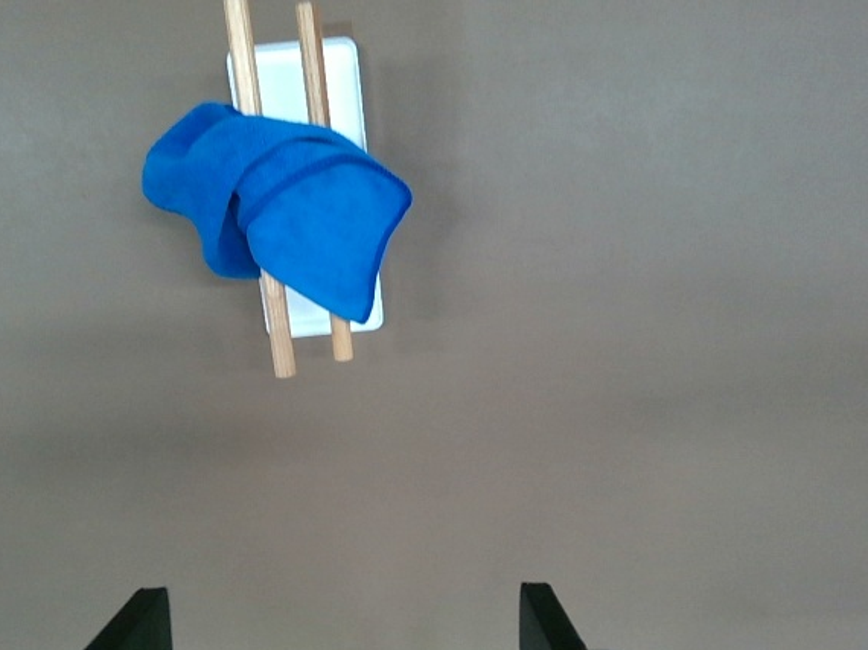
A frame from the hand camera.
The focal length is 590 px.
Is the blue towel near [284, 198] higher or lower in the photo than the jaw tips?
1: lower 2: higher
2
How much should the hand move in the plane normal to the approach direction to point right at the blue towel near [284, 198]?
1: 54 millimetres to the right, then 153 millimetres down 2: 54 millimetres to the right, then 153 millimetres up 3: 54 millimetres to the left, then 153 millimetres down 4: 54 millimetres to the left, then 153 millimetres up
4
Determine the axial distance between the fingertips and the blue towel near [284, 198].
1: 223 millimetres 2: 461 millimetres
1
